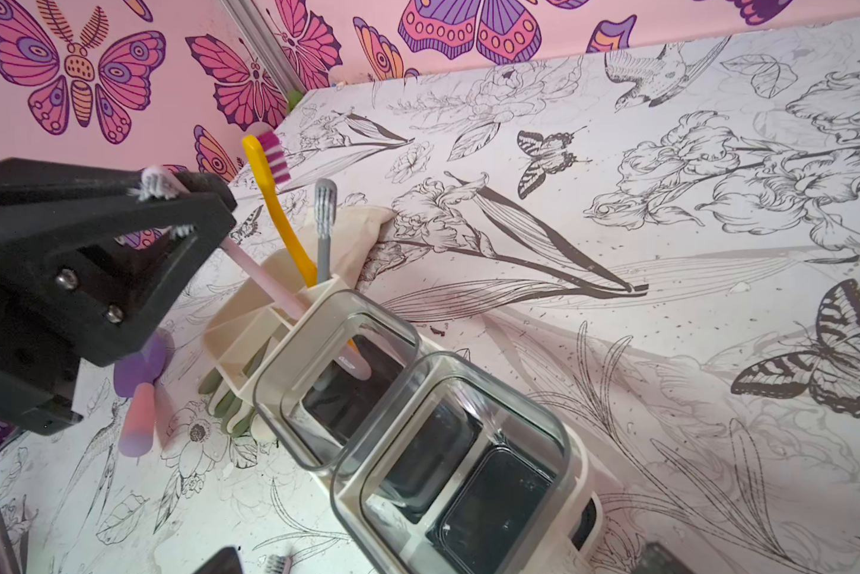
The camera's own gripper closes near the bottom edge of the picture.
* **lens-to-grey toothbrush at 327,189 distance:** 0.191 meters
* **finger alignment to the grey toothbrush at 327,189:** left 0.055 meters, then up 0.063 meters
